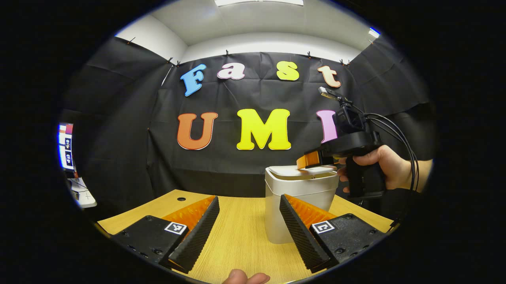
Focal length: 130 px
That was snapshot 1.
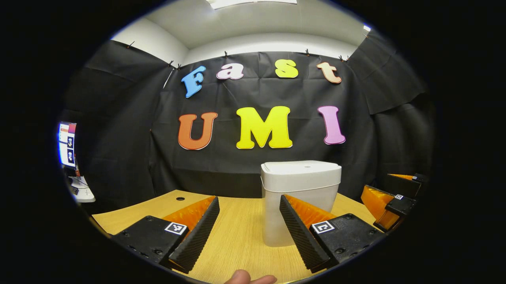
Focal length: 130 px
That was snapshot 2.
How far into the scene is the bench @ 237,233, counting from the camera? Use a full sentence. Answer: The camera's distance to the bench @ 237,233 comes out to 12.8 inches.
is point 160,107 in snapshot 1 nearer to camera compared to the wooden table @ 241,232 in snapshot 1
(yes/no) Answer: no
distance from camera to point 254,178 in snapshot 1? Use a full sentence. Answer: From the lens, point 254,178 in snapshot 1 is about 28.2 inches away.
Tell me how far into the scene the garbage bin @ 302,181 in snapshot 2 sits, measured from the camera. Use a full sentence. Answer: Along the camera's viewing axis, the garbage bin @ 302,181 in snapshot 2 is 8.7 inches out.
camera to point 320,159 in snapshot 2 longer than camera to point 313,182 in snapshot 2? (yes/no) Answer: yes
